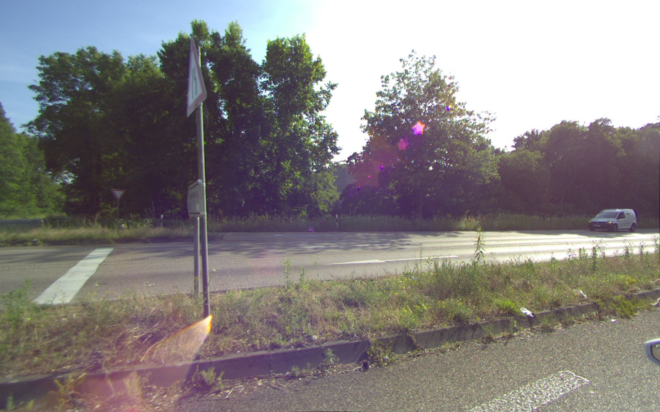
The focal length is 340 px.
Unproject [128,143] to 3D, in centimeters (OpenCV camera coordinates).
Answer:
(-1820, -559, 3014)

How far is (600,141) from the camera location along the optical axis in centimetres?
3781

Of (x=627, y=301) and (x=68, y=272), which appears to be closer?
(x=627, y=301)

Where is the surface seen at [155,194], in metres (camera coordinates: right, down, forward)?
(-14.45, -1.08, 27.60)

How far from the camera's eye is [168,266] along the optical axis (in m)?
7.62

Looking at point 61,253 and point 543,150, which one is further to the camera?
point 543,150

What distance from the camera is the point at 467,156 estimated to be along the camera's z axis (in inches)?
1149

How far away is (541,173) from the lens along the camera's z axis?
3303 centimetres

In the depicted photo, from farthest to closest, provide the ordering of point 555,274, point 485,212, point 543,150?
point 543,150 > point 485,212 > point 555,274

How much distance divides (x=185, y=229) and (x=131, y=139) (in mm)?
21907

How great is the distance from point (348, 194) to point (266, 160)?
9590mm

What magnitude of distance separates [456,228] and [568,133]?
2553 cm

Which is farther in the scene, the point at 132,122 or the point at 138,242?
the point at 132,122

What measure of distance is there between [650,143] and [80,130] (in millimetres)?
66569

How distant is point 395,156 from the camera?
30503 millimetres

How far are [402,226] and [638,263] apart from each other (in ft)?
50.9

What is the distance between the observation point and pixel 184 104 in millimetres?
3824

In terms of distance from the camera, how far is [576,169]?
39.3 metres

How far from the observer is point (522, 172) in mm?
34137

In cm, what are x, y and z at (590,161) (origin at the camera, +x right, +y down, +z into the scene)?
(3043, -534, 4001)

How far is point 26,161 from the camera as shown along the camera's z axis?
7761cm

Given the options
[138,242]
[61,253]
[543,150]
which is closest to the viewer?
[61,253]

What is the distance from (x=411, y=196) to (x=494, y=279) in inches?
1131
